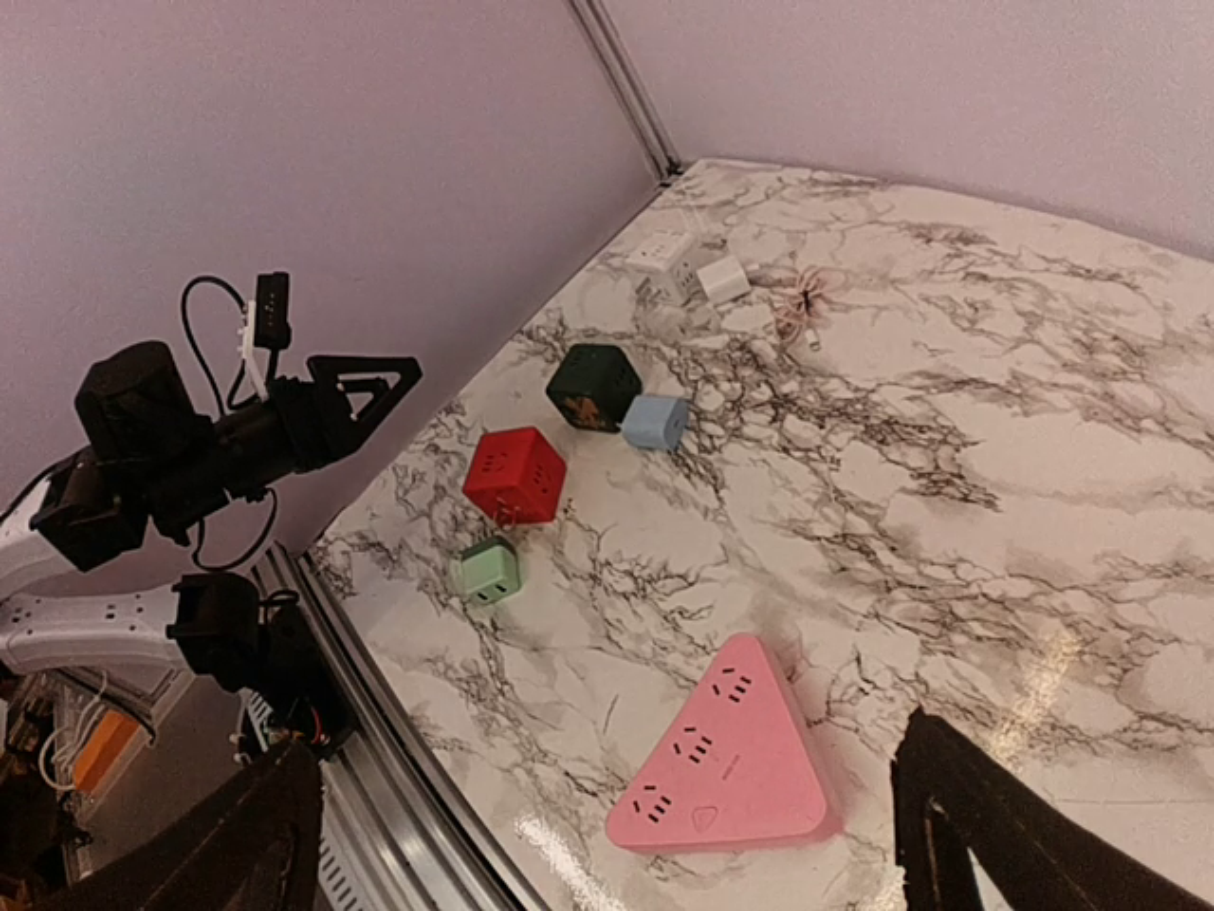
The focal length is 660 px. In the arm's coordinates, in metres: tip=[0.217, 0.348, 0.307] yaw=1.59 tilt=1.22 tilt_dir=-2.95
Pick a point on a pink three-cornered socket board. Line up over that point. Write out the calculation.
Pink three-cornered socket board: pixel (727, 782)
Where the gripper would land: (830, 869)
Error right in the image ≈ -0.045 m
Error up in the image ≈ 0.055 m
Image right, in the arm's axes = (cos(yaw), sin(yaw)) = (cos(1.59), sin(1.59)) = (-0.019, 1.000)
Image up, in the arm's axes = (-sin(yaw), cos(yaw)) = (-1.000, -0.019)
Move = error right · image right + error up · image up = -0.045 · (-0.019, 1.000) + 0.055 · (-1.000, -0.019) = (-0.054, -0.046) m
Goal = tip + move = (0.217, 0.348) + (-0.054, -0.046) = (0.163, 0.302) m
Distance to move = √((-0.054)² + (-0.046)²) = 0.071 m
Lined up to begin with (within 0.02 m)? 0.071 ≥ 0.02, so no
